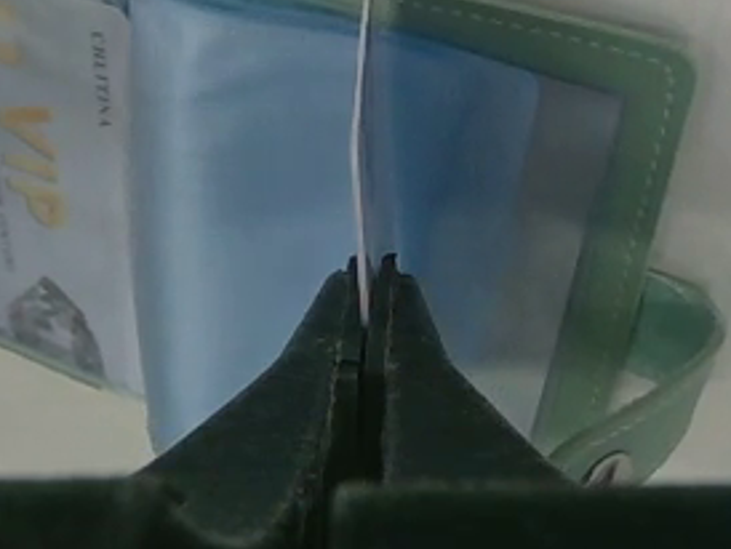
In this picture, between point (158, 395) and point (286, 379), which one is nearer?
point (286, 379)

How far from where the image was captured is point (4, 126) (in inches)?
7.52

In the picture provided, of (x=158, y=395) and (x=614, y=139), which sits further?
(x=158, y=395)

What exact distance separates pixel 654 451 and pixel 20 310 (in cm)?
12.9

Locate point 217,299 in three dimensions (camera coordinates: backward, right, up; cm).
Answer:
(-18.9, -2.6, -0.4)

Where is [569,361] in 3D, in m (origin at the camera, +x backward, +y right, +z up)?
(-0.184, 0.036, -0.015)

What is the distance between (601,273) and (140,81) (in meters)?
0.08

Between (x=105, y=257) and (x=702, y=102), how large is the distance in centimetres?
11.3

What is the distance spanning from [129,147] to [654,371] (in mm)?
98

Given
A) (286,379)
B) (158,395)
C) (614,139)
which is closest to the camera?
(286,379)

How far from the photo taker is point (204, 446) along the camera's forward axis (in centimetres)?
8.9

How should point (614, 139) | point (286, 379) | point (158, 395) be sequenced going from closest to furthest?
point (286, 379) < point (614, 139) < point (158, 395)

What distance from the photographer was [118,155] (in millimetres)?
184

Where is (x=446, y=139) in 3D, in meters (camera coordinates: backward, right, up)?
(-0.165, 0.013, 0.021)

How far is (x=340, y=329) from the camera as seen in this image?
0.394 feet

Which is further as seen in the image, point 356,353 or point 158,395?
point 158,395

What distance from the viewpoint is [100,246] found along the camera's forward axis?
20.0cm

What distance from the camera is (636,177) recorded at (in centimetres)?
16.0

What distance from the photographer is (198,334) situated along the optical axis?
195mm

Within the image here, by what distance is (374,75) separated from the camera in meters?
0.16

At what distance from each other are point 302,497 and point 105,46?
11.6 centimetres

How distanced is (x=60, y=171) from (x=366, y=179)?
0.194 ft

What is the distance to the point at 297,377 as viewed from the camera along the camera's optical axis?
0.10 m
